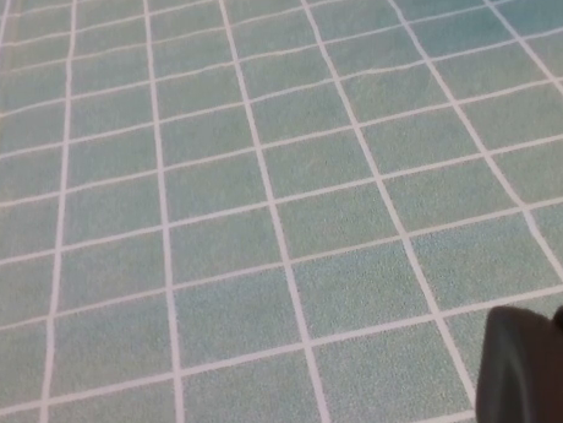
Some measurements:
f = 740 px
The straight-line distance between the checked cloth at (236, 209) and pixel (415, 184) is 7.9 cm.
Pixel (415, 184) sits 32.3 cm from the camera.
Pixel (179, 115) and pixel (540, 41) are 19.0 cm apart.
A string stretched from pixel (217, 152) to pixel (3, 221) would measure 10.8 cm.
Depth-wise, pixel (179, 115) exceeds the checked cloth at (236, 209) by 6.1 cm.
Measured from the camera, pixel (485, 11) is 41.4 cm away.
